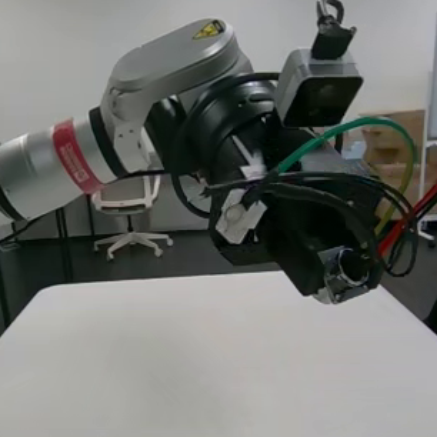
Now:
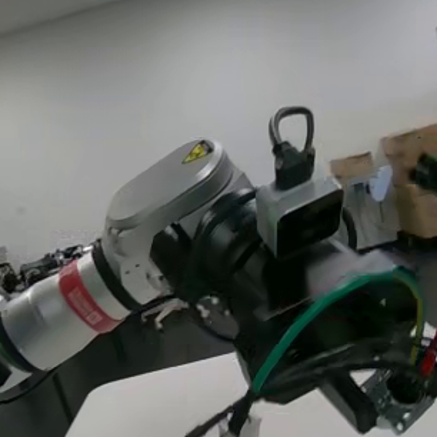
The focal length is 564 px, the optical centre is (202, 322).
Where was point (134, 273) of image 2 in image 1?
[127, 138]
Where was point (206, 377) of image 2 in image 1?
[157, 293]
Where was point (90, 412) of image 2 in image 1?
[38, 306]
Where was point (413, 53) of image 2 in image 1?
[409, 34]
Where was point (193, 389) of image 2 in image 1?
[144, 301]
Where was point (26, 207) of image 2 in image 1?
out of view
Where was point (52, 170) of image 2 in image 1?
[25, 75]
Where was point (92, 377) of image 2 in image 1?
[34, 294]
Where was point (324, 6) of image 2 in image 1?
out of view
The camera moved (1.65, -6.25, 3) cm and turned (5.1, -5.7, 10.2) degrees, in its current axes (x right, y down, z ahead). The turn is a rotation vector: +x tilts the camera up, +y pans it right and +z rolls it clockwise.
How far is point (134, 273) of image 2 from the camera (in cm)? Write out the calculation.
Match in image 1: (127, 138)
Lens distortion: small
With the camera's turn undone = (127, 138) rotated by (-5.1, 5.7, -10.2) degrees = (158, 204)
Parallax in y = 204 - 273 = -69 px
Pixels from centre = 204 - 322 = -118 px
Depth = (focal length · move down - pixels from centre · move ahead) / parallax = (564 · (-6.25) - (-118) · 3) / (-69) = (-3525 - (-354)) / (-69) = -3171 / (-69) = 46.0 cm
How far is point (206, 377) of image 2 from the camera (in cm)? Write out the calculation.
Match in image 1: (157, 293)
Lens distortion: small
With the camera's turn undone = (157, 293) rotated by (-5.1, 5.7, -10.2) degrees = (213, 346)
Parallax in y = 346 - 377 = -31 px
Pixels from centre = 346 - 322 = 24 px
Depth = (focal length · move down - pixels from centre · move ahead) / parallax = (564 · (-6.25) - 24 · 3) / (-31) = (-3525 - 72) / (-31) = -3597 / (-31) = 116.0 cm
